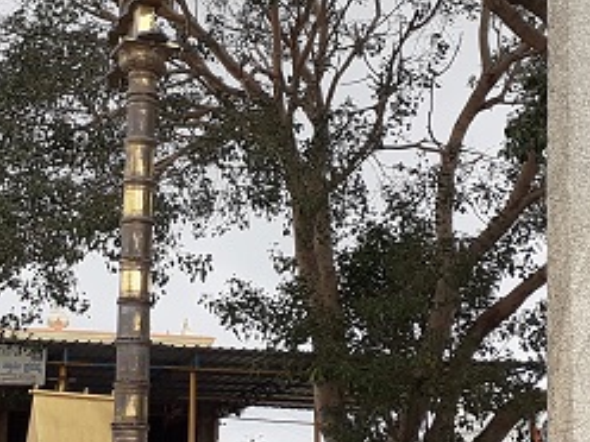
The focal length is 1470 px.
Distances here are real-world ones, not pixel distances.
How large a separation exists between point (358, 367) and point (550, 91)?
8.79m

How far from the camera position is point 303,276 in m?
15.8

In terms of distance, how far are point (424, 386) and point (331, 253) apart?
2.00 m

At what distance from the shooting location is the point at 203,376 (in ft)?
67.2

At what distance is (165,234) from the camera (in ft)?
54.0

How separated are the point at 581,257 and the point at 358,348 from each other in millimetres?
9620

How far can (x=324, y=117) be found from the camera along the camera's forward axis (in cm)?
1554

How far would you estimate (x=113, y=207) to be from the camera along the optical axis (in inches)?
601

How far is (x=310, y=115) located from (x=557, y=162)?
394 inches

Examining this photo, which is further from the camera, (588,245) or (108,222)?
(108,222)

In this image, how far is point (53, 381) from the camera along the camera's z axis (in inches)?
791

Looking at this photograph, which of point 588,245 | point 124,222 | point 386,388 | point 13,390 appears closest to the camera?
point 588,245

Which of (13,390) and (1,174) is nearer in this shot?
(1,174)

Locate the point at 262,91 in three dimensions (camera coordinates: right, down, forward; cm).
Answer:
(-35, -139, 1592)

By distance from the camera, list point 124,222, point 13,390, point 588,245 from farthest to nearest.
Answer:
point 13,390 > point 124,222 > point 588,245

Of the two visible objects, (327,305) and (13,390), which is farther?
(13,390)

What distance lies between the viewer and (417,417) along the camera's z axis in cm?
1519

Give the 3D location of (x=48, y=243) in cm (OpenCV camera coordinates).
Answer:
(-258, 24, 1527)

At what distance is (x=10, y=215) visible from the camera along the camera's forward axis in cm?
1514

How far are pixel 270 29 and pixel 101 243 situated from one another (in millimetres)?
2933

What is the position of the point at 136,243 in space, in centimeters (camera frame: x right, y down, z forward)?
(-113, 16, 1048)

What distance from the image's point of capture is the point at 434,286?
14885mm

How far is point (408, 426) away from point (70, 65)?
206 inches
